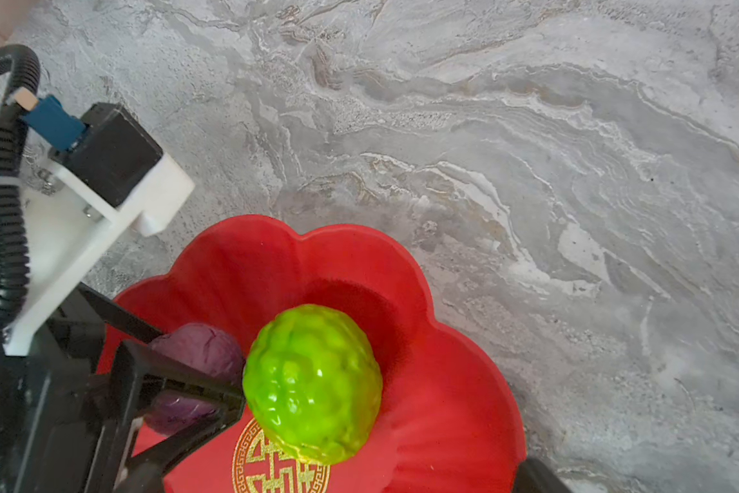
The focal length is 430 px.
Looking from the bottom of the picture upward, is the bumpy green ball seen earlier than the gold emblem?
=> no
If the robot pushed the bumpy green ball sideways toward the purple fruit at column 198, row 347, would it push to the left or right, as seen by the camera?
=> left
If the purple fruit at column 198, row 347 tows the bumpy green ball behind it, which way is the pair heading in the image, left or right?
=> left
